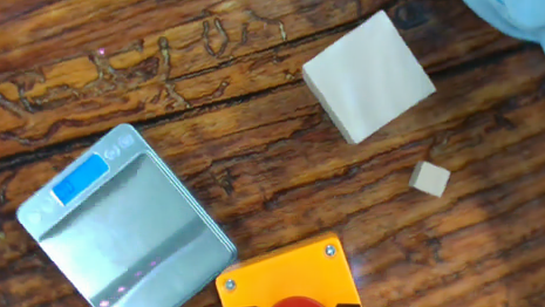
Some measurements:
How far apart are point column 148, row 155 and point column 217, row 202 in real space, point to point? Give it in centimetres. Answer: 6.0 cm.
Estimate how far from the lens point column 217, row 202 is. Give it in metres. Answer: 0.392 m.
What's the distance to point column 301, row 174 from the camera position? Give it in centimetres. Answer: 38.8 cm.
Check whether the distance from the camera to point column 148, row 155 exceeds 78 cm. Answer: No.
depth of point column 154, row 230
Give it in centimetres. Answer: 38.3 cm.
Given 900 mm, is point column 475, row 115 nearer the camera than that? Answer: Yes.
